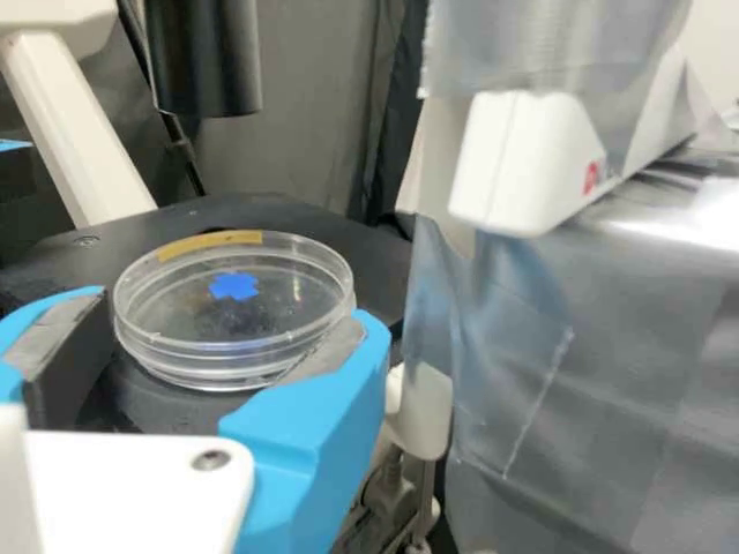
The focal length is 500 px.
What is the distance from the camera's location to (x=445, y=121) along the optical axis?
0.125 m

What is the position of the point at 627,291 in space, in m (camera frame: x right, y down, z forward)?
(0.050, 0.003, 0.100)

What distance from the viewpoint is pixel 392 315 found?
0.725ft

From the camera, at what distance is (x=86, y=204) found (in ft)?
1.003

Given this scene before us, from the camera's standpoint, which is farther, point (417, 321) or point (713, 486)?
point (417, 321)

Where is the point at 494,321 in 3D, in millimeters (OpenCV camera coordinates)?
(29, 11, 122)

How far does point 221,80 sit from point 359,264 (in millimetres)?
108

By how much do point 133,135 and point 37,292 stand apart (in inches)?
25.69

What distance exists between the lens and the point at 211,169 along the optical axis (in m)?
0.888

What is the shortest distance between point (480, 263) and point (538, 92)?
4.6 centimetres

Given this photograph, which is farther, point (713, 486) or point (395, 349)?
point (395, 349)

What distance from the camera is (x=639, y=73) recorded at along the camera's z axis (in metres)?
0.091

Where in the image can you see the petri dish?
(174, 311)

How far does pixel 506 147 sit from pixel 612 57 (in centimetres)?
2.2

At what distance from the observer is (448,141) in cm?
12.6

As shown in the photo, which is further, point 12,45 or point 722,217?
point 12,45

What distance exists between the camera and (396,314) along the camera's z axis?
0.222 metres

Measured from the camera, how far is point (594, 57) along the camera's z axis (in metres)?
0.084
